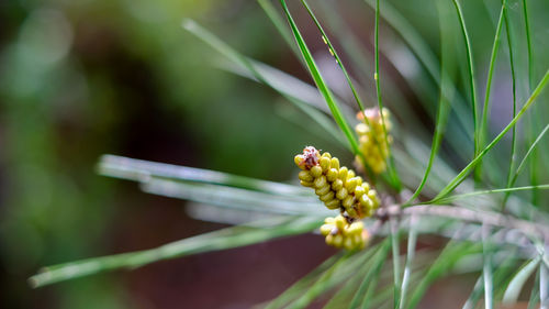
Operator: How far is the green leaf at pixel (176, 250) from where the picture was taken? Reply in plain English.
Robot: Approximately 189mm.
